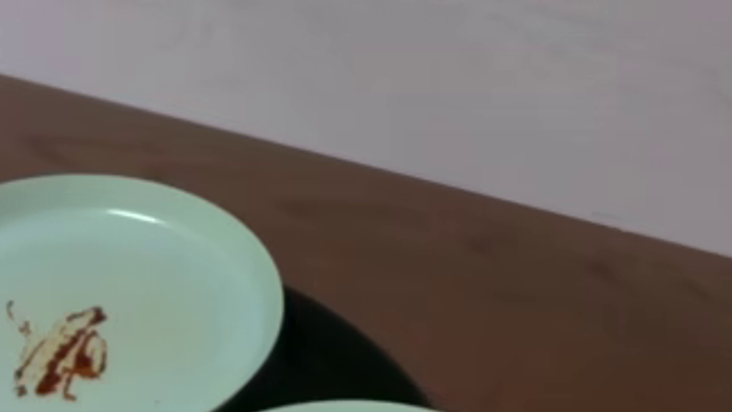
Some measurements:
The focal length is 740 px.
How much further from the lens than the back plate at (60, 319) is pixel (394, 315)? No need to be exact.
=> Approx. 0.08m.
